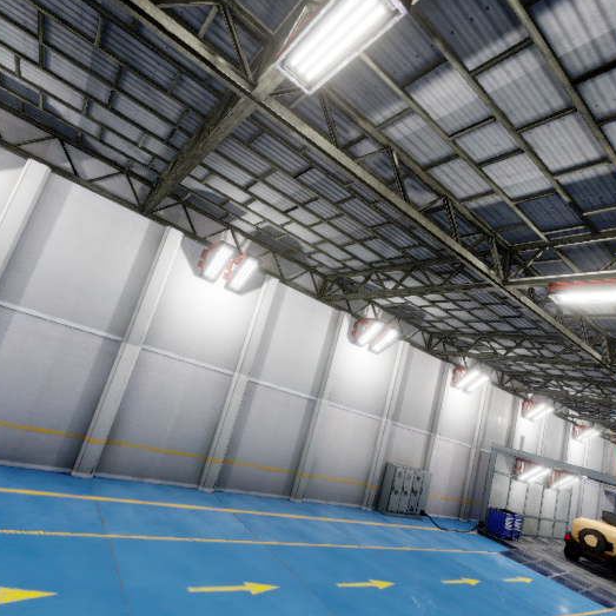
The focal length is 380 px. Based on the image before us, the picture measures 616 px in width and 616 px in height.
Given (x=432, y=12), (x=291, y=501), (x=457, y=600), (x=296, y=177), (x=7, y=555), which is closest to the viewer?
(x=432, y=12)

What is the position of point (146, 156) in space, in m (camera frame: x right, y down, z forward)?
(-4.64, -4.34, 10.64)

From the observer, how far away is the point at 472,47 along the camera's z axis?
5.47 m

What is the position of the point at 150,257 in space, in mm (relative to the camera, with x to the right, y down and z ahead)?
(-5149, -1635, 12007)

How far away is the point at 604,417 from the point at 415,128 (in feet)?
111

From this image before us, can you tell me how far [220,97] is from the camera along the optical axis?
753 cm

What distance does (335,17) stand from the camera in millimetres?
3958

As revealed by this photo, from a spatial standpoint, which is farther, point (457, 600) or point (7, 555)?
point (457, 600)

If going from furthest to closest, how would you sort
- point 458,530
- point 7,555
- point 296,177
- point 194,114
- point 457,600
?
point 458,530, point 457,600, point 296,177, point 194,114, point 7,555

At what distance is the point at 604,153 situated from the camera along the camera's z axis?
6631mm

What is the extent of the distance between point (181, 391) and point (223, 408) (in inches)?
65.2

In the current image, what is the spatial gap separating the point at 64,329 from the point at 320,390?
962cm

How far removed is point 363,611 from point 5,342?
11.0 metres

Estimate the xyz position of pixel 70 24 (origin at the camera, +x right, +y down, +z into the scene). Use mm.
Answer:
(-4386, -5206, 6812)

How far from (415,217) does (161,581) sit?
28.2 ft

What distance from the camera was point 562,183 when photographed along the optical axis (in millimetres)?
7530

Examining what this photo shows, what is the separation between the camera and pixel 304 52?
441 cm

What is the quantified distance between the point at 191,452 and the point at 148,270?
20.7 feet

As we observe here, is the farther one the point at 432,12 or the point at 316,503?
the point at 316,503

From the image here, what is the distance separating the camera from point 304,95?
6.97 meters

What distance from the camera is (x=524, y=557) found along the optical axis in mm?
16781

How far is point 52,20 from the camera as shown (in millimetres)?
6847

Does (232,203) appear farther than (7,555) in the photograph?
Yes
